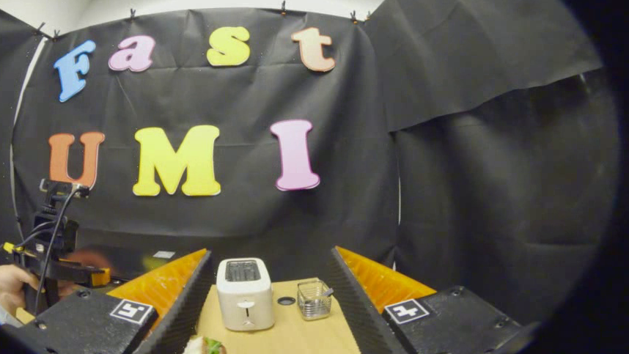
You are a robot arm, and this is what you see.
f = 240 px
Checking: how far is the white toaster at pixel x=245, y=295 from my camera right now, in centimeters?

About 41.4 cm.

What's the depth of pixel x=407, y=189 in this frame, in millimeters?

898 mm from the camera.

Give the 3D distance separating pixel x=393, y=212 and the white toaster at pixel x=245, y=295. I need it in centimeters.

Around 73.5 cm, point to point.

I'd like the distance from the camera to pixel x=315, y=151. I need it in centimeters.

Maybe 89.6 cm.

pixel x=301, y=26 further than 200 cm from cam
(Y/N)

N

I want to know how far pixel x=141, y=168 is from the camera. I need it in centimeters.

Looks like 70.3 cm.

